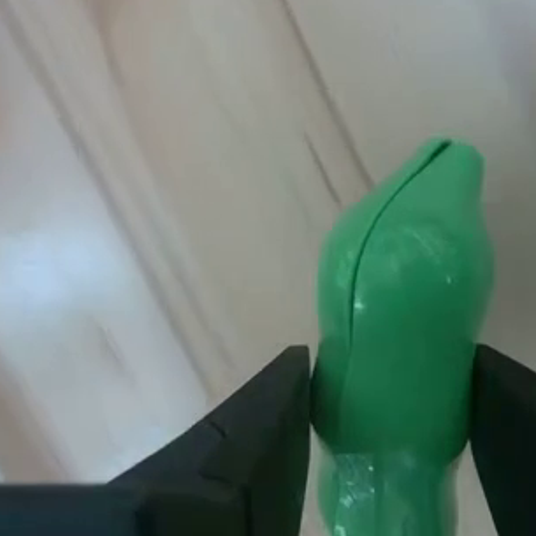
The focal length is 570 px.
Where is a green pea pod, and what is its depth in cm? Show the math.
Pixel: (405, 280)
Endpoints: (318, 357), (470, 364)
Size in the image = √((470 - 318)² + (364 - 357)²) = 152 px
Actual size ≈ 2.5 cm
Distance = focal length × actual size / size in the image = 570 × 2.5 / 152 = 9.4 cm
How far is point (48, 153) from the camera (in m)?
0.17
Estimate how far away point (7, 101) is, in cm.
16.5
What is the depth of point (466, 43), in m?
0.12
